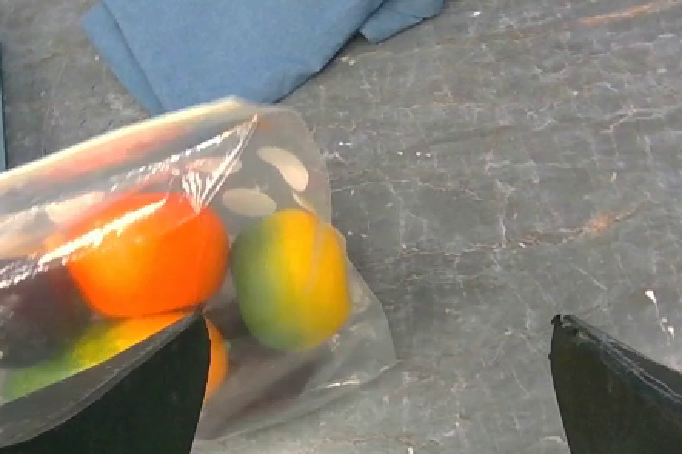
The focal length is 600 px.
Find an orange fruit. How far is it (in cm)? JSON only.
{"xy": [147, 253], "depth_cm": 26.3}
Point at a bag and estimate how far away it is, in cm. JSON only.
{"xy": [51, 265], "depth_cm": 25.6}
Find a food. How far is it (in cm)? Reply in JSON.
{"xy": [17, 308], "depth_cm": 25.7}
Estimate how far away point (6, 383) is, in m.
0.270
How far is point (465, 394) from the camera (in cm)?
37.3
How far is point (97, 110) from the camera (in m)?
0.513
